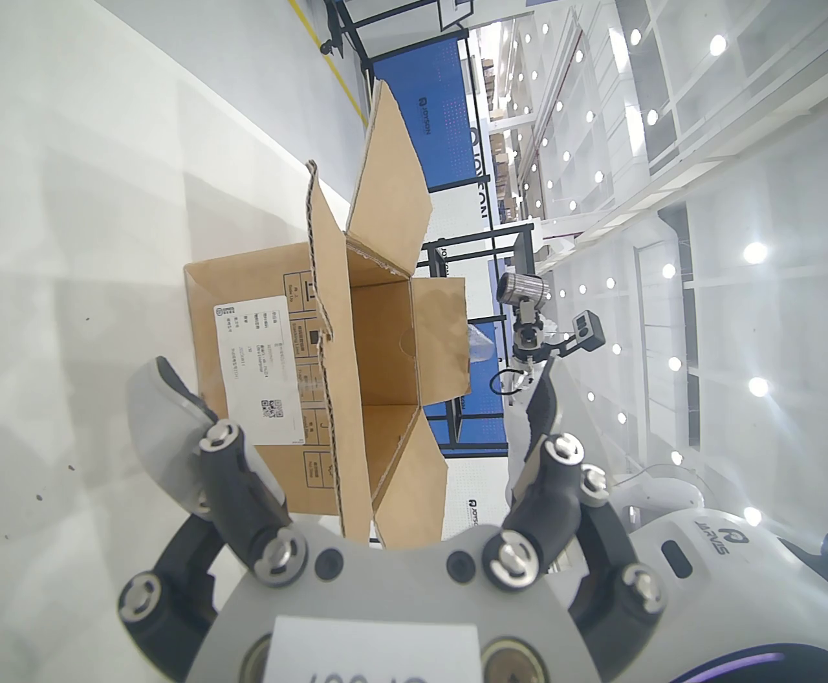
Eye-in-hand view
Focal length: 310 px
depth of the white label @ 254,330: 0.263 m
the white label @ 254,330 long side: 0.128 m
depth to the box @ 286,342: 0.258 m
